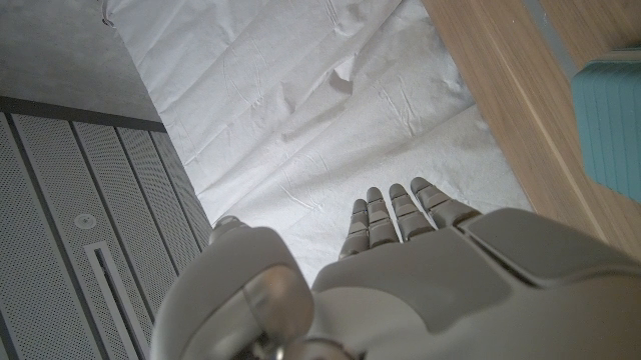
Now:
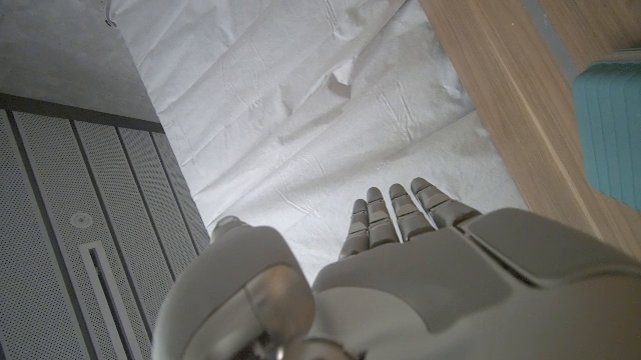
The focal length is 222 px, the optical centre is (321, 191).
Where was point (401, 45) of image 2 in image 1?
[401, 40]
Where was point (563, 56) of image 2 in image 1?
[562, 53]
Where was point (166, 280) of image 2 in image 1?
[171, 278]
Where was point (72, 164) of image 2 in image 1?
[73, 165]
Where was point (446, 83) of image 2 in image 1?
[446, 77]
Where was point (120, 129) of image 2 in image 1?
[120, 129]
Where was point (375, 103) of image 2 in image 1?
[376, 99]
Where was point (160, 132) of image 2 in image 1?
[162, 131]
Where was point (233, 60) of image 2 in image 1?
[234, 58]
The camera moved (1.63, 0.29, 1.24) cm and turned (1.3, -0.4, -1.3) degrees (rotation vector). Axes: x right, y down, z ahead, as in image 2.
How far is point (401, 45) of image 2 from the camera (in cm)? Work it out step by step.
In image 1: (401, 40)
Lens distortion: small, but non-square pixels can throw off triangulation
Depth by eye ≈ 56.0 cm
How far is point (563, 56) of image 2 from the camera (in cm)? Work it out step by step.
In image 1: (562, 53)
Lens distortion: small, but non-square pixels can throw off triangulation
Depth by eye ≈ 24.4 cm
